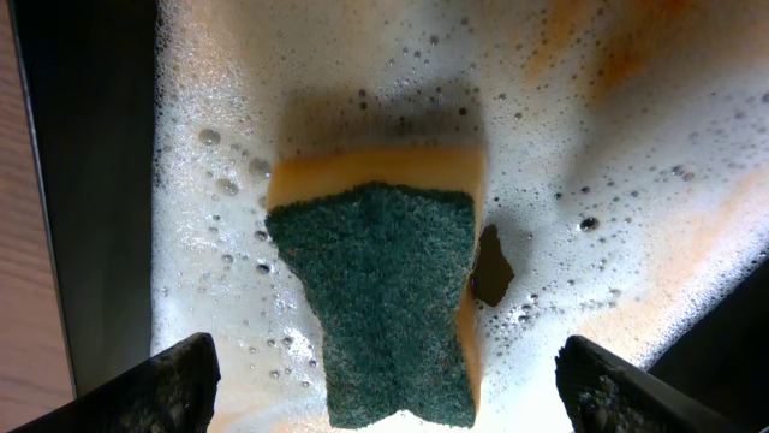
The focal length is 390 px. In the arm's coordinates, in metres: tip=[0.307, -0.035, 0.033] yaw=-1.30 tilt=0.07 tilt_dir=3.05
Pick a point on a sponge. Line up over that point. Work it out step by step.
Sponge: at (373, 218)
Going straight down, the gripper lands at: (384, 324)
Gap right in the picture ≈ -0.003 m
Gap up in the picture ≈ 0.032 m
Picture right, in the arm's axes = (cos(yaw), sin(yaw)) = (cos(-1.30), sin(-1.30)) = (0.267, -0.964)
Picture up, in the arm's axes = (-sin(yaw), cos(yaw)) = (0.964, 0.267)
Move = gap right × picture right + gap up × picture up = -0.003 × (0.267, -0.964) + 0.032 × (0.964, 0.267) = (0.030, 0.011) m
Goal = tip + move = (0.307, -0.035) + (0.030, 0.011) = (0.337, -0.024) m
Distance to move = √(0.030² + 0.011²) = 0.032 m
Already lined up (within 0.02 m)? 0.032 ≥ 0.02, so no
